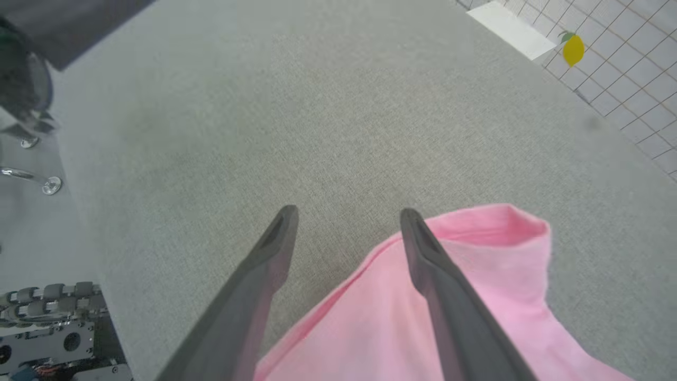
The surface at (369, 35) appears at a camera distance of 28.6 centimeters.
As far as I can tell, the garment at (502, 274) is 18.0 centimeters from the camera.
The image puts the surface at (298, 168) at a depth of 21.5 centimeters.
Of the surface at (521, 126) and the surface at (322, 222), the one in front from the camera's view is the surface at (322, 222).
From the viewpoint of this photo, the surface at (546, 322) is 16.9 centimeters away.
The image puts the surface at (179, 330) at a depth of 17.7 centimeters.
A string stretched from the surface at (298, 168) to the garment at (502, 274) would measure 17.0 centimeters.
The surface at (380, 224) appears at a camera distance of 19.7 centimeters.
